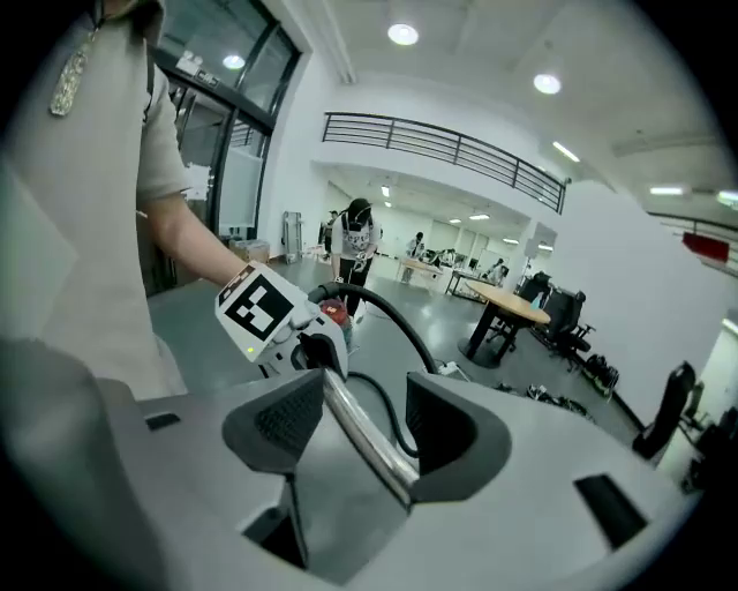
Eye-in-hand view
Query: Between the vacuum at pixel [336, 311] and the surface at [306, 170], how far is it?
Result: 375.8 centimeters
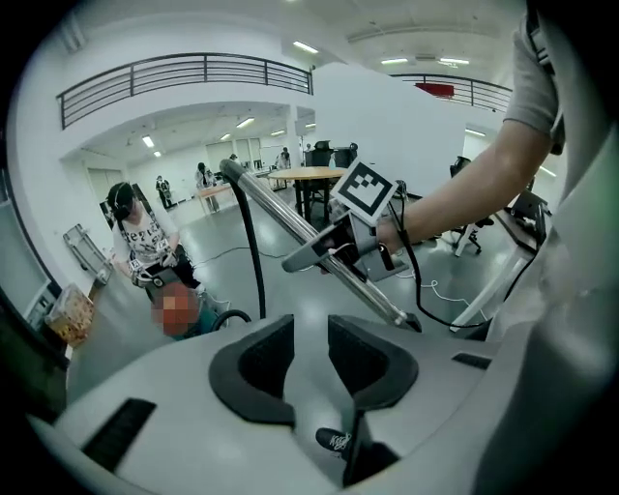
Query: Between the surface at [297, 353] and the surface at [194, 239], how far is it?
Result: 234.9 centimeters
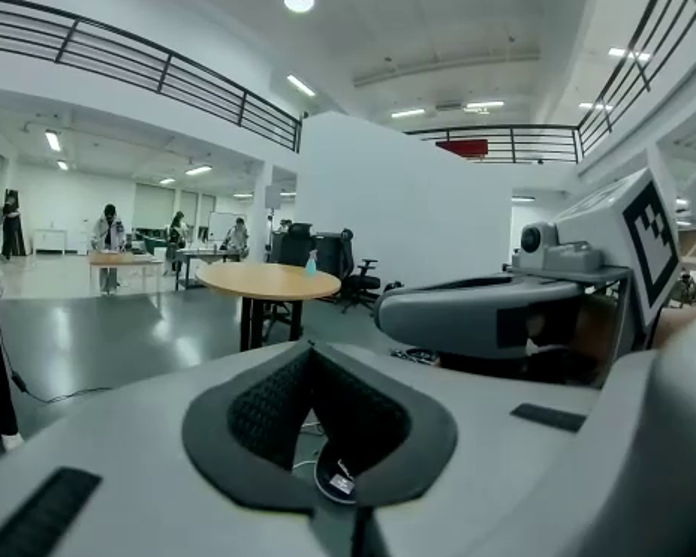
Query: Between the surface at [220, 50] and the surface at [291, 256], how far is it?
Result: 403.9 centimeters
